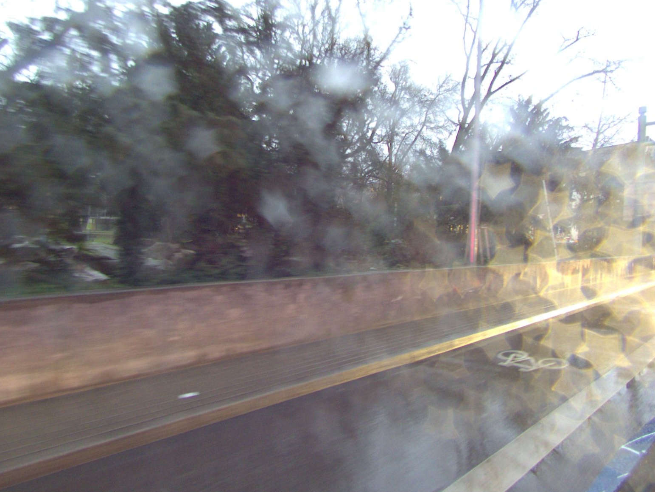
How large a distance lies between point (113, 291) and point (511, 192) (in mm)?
15889

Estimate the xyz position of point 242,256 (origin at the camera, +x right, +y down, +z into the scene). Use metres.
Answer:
(-1.40, 0.16, 6.81)

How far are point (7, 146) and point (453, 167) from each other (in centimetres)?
1567

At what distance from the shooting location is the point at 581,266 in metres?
13.0

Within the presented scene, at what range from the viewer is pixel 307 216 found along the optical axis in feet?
22.7

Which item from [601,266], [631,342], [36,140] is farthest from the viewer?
[631,342]

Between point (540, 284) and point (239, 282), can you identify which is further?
point (540, 284)

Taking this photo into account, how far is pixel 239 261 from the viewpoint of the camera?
6294mm

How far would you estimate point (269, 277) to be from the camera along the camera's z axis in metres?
6.69

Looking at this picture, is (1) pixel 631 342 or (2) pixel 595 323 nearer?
(2) pixel 595 323

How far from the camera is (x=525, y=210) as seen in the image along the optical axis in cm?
1696

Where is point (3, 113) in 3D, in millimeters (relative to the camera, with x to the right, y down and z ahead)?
(-4039, -1590, 4940)

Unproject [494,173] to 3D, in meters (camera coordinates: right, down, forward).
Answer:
(6.70, -2.85, 17.59)

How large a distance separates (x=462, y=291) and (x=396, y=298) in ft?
6.78

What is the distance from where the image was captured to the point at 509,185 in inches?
691

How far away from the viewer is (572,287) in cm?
1235

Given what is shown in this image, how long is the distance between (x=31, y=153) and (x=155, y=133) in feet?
5.22

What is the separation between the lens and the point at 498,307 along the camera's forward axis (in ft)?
28.7

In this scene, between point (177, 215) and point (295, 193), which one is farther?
point (295, 193)

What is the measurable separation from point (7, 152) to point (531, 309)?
29.9ft

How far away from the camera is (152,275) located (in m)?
6.22

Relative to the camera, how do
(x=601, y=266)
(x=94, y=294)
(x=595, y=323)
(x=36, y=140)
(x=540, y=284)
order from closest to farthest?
(x=36, y=140), (x=94, y=294), (x=595, y=323), (x=540, y=284), (x=601, y=266)

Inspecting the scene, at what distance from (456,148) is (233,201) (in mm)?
13620
